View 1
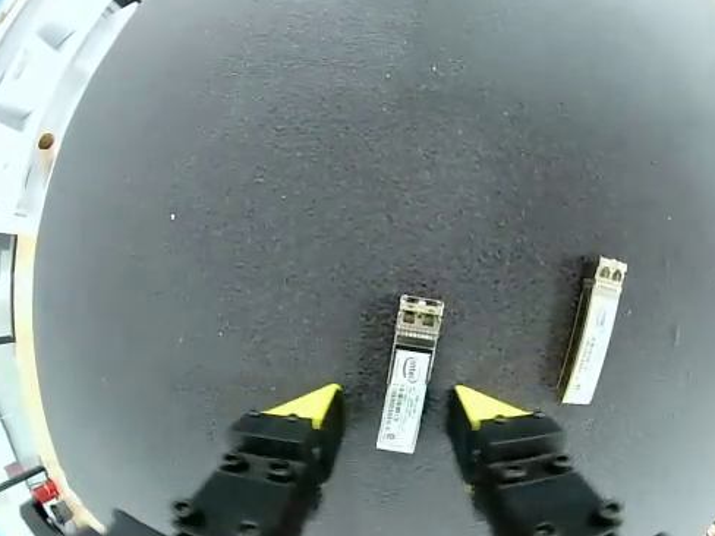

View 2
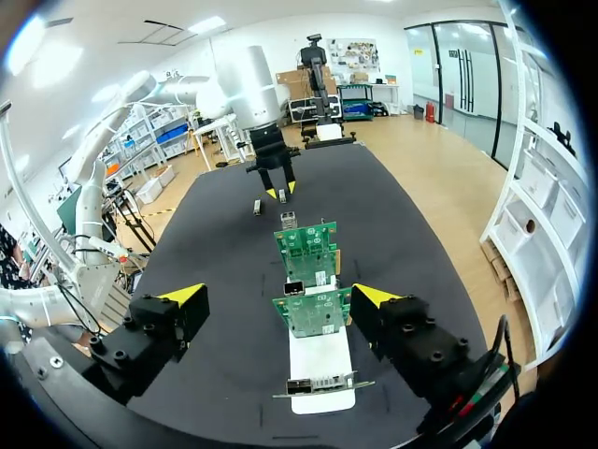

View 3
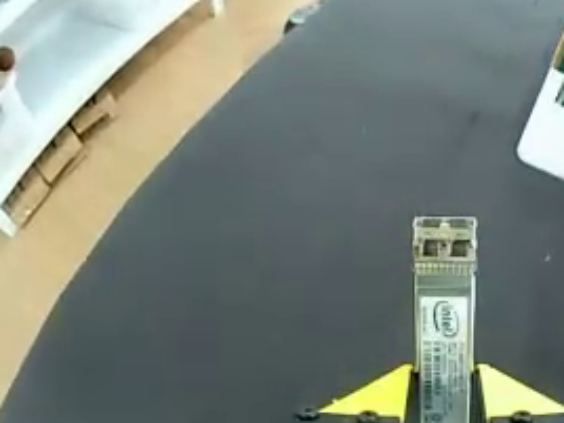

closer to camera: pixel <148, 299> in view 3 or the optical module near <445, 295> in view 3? The optical module near <445, 295> in view 3, by the look of it.
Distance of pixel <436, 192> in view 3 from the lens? Roughly 0.283 m from the viewpoint.
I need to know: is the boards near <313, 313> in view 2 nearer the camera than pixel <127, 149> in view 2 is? Yep
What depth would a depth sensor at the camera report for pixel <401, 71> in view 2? Maybe 2.890 m.
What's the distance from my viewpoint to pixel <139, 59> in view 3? That's 1.619 m.
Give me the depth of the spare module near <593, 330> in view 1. 0.085 m, roughly.
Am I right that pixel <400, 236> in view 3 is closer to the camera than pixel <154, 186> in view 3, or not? Yep
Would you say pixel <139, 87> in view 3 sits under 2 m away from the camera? Yep
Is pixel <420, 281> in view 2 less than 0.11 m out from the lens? Nope
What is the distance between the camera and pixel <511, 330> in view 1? About 0.099 m from the camera.
